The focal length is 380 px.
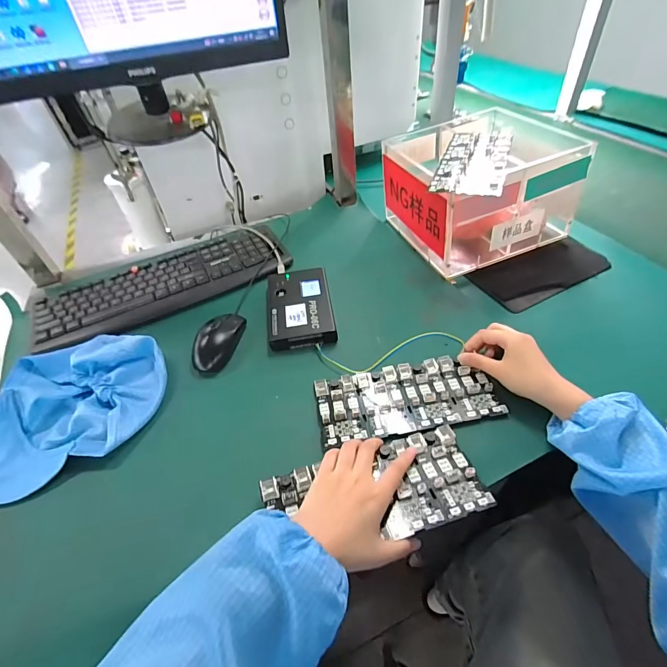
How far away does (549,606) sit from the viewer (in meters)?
0.52

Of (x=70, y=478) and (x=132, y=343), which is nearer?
(x=70, y=478)

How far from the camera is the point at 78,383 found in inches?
20.42

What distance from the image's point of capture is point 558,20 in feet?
3.25

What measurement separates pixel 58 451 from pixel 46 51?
0.51 meters

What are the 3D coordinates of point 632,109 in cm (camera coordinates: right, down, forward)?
(82.3, -61.7, 103.8)

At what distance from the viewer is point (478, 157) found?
59.8cm

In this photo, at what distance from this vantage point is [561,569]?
0.54 m

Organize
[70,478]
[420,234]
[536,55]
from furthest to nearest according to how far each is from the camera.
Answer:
1. [536,55]
2. [420,234]
3. [70,478]

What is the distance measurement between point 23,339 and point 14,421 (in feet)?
0.64

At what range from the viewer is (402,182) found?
0.69 metres

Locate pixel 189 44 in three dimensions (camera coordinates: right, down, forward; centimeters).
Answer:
(-20.4, -40.8, 53.3)

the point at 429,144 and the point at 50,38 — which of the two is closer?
the point at 50,38

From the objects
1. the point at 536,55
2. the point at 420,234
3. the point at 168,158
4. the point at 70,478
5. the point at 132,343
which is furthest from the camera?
the point at 536,55

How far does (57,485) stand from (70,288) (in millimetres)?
369

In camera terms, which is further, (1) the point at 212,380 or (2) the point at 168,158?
(2) the point at 168,158

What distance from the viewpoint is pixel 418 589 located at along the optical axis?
0.93m

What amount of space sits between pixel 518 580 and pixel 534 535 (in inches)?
2.82

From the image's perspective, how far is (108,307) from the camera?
0.63 m

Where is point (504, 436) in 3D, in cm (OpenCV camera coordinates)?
(20.1, 12.2, 44.3)

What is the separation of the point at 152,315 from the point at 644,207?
0.96 metres

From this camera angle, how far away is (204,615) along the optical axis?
269mm

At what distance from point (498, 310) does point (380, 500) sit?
38.6 cm
